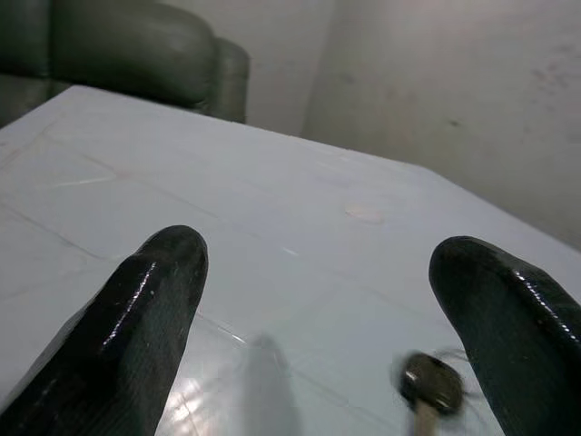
depth of the black-headed key seen at [432, 386]
Measure in mm.

about 189mm

What is the distance between the camera and point [159, 290]? Measure in mm.

about 68mm

What distance is there between point [427, 188] and the black-headed key seen at [432, 386]? Measure in mm.

about 608mm

Let me know whether point [40, 318] is farther from the camera than 70mm.

yes

what depth is point [282, 328] at
Measure in mm.

about 214mm

How far back from the lens is point [198, 212]? Measure in mm.

about 321mm

